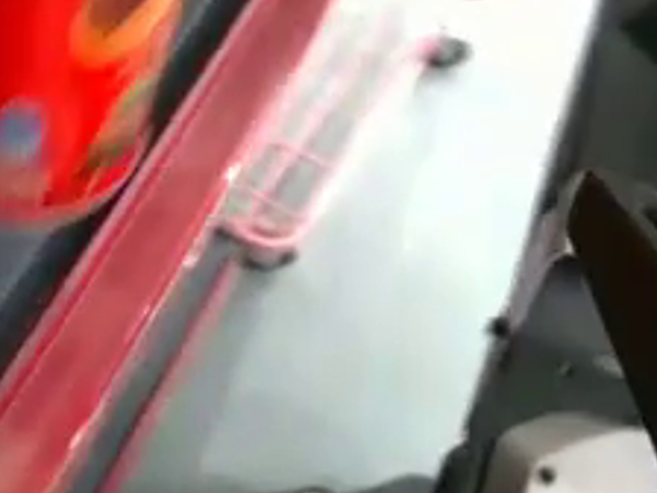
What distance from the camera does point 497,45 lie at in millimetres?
1693

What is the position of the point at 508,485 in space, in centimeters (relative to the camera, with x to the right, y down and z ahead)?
(6.8, 9.4, 39.7)

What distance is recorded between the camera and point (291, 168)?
1346mm

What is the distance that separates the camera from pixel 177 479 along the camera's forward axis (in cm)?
110.8

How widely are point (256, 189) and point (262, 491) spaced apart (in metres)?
0.405

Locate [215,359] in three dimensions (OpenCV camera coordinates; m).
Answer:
(-0.143, 0.142, 1.205)

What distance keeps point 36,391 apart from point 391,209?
123.3 cm

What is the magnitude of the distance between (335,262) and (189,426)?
33.3 centimetres

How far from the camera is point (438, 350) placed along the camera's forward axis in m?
1.362

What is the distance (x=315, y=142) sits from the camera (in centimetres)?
137.8

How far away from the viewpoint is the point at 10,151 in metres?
0.206

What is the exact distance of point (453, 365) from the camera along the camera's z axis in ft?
4.474

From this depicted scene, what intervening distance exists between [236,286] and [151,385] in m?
0.193

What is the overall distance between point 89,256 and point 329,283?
1.103 m

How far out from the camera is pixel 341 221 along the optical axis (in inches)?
54.67

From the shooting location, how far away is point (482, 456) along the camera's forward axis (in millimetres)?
414

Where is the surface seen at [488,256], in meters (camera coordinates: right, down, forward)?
(0.225, 0.016, 1.479)
